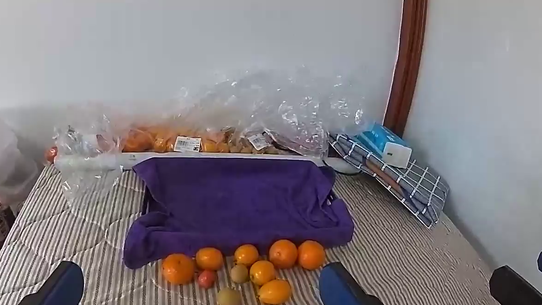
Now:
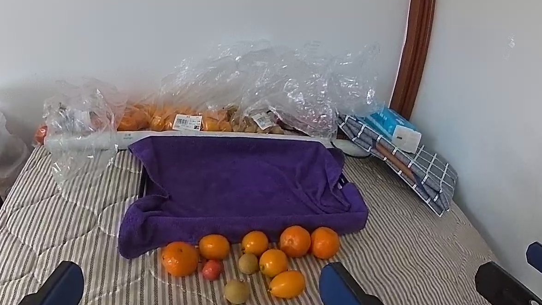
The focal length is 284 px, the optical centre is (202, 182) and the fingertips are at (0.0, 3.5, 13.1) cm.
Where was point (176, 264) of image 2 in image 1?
[174, 273]
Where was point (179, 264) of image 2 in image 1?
[177, 273]
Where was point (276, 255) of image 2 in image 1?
[265, 266]
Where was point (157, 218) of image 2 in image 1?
[159, 232]
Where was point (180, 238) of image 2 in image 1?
[179, 251]
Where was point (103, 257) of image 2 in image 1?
[109, 267]
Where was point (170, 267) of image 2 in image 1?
[169, 276]
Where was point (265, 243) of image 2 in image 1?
[256, 255]
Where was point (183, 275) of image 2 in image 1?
[181, 283]
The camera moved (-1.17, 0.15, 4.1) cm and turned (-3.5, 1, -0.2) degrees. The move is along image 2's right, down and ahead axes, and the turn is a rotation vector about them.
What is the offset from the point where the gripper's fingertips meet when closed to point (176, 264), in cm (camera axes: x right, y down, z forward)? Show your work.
In image 1: (174, 273)
Lens distortion: too large to triangulate
Depth ≈ 30.1 cm
Right of the camera ≈ -2.9 cm
Down from the camera ≈ 8.9 cm
From the fingertips = (right, down, depth) - fingertips = (-2.9, 8.9, 30.1) - (0.0, 3.5, 13.1) = (-2.9, 5.4, 17.0) cm
Would the fingertips close on that exact spot? no
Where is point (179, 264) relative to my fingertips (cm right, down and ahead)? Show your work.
In image 1: (177, 273)
Lens distortion: too large to triangulate
Depth ≈ 30.2 cm
Right of the camera ≈ -2.5 cm
Down from the camera ≈ 8.9 cm
From the fingertips = (right, down, depth) - fingertips = (-2.5, 8.9, 30.2) - (0.0, 3.5, 13.1) = (-2.5, 5.4, 17.1) cm
Would the fingertips close on that exact spot? no
